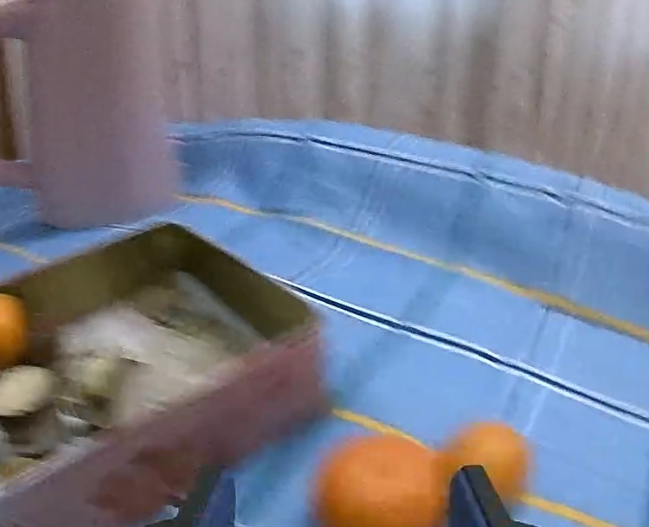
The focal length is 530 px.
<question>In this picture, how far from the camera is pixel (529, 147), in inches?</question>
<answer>Roughly 53.7 in from the viewpoint.</answer>
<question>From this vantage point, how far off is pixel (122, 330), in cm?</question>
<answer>Depth: 28.4 cm.</answer>
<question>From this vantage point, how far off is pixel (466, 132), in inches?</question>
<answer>Looks like 53.5 in.</answer>
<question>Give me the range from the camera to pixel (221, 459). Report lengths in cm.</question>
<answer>Around 19.6 cm.</answer>
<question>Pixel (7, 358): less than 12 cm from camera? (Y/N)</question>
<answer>N.</answer>
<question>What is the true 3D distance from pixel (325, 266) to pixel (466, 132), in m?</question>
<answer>It's about 1.130 m.</answer>
